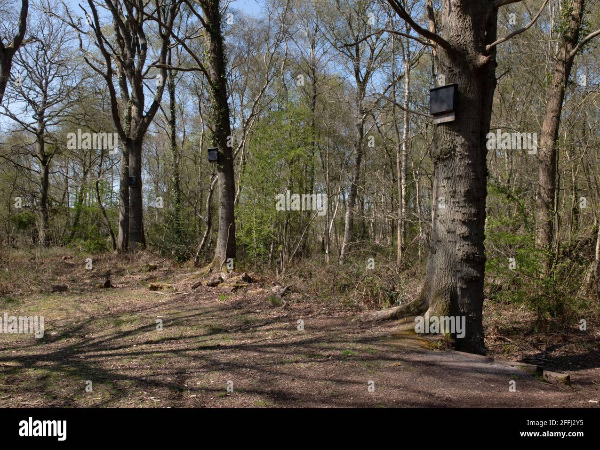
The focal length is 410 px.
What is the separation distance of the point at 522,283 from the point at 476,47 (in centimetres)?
405

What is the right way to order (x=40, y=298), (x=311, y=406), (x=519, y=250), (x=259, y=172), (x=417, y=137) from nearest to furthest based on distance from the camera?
(x=311, y=406)
(x=519, y=250)
(x=40, y=298)
(x=259, y=172)
(x=417, y=137)

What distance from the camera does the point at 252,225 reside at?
1157 centimetres

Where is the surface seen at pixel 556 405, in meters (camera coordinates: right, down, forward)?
(2.28, 1.60, 3.63)

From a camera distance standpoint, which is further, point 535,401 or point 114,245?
point 114,245

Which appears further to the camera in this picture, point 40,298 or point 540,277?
point 40,298

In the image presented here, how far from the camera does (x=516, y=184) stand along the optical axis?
43.7 feet

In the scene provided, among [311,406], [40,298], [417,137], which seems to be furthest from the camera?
[417,137]

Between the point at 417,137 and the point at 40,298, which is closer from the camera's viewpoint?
the point at 40,298

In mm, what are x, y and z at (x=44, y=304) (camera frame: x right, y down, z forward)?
(-5430, 1685, 8735)

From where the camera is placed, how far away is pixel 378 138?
20785 millimetres

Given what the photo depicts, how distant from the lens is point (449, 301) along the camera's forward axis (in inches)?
216

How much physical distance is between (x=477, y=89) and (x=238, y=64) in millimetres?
16172

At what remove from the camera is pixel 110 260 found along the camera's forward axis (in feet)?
44.2

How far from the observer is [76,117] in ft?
63.1

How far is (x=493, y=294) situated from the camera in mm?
7868

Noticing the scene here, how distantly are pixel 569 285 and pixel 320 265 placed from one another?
5336 mm

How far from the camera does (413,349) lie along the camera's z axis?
5105 millimetres

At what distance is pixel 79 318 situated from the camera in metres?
7.61

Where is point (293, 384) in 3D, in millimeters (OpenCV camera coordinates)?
(-59, 1556, 4008)

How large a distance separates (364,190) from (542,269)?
8343 millimetres

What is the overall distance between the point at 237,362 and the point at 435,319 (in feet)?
8.76

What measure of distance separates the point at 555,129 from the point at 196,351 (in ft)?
27.4
